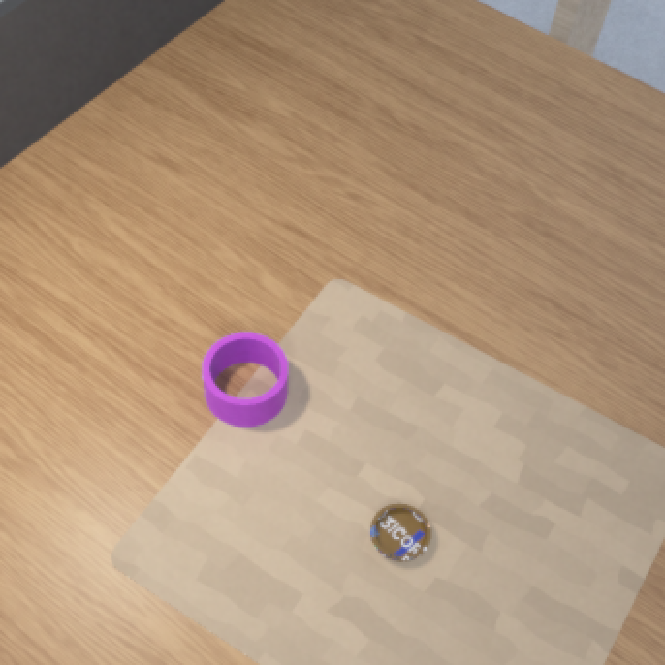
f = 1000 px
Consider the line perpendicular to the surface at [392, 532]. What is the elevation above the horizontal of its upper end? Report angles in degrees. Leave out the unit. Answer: 90
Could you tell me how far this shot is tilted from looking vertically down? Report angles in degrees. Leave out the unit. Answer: 35
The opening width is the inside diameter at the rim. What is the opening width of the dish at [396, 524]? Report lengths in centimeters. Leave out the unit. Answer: 5.3
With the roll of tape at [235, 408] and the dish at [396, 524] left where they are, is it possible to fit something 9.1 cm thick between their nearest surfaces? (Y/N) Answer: Y
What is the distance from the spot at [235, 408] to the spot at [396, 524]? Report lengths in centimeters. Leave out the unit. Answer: 20.5
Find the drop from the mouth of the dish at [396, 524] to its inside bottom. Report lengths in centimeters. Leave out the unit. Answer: 0.8
